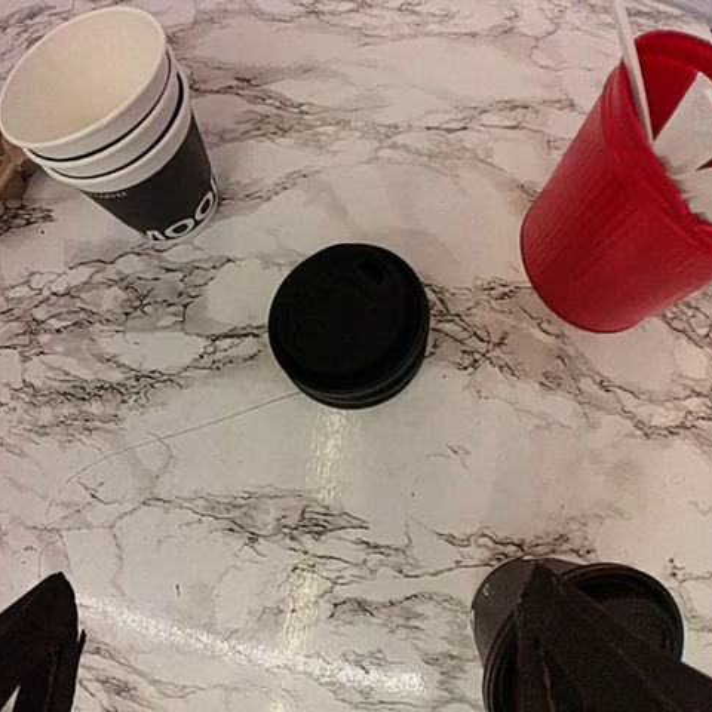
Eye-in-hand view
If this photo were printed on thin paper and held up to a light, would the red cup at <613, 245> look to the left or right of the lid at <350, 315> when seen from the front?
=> right
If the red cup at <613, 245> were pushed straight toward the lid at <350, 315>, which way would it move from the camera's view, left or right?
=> left
